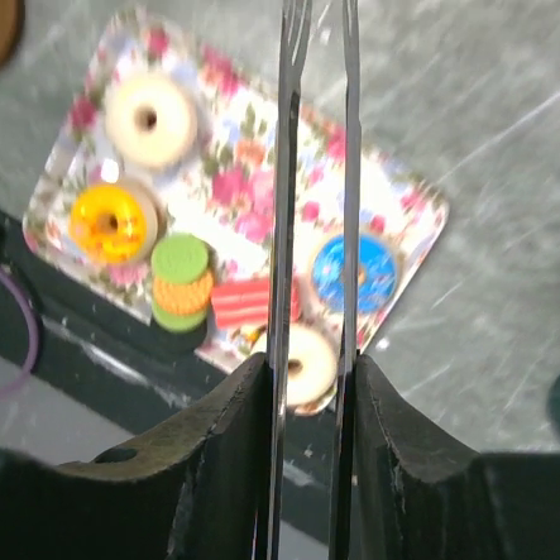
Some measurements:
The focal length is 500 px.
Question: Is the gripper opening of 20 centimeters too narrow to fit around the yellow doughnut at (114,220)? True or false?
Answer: False.

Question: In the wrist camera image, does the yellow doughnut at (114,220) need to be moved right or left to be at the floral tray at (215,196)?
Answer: Right.

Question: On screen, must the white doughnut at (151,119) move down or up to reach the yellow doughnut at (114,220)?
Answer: Down.

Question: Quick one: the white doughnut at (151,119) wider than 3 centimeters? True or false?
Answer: True.

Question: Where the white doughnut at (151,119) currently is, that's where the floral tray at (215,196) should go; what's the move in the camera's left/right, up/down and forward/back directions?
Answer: 4.5 centimeters to the left, 5.5 centimeters up and 2.3 centimeters back.

